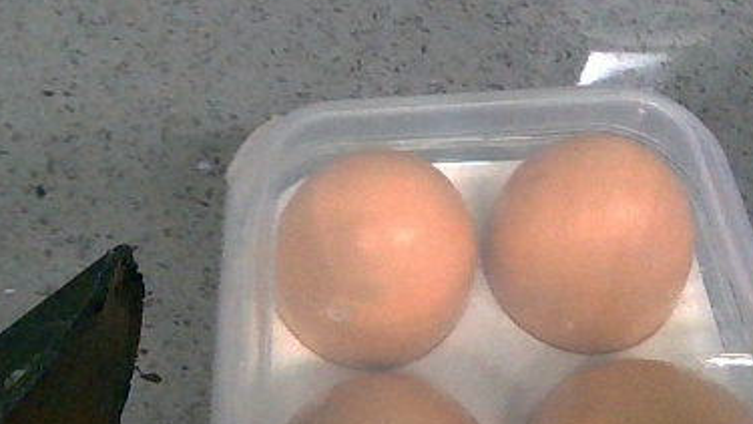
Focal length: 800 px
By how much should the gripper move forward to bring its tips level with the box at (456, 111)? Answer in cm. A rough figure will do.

Looks like 6 cm.

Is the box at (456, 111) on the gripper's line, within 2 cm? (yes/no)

Yes.

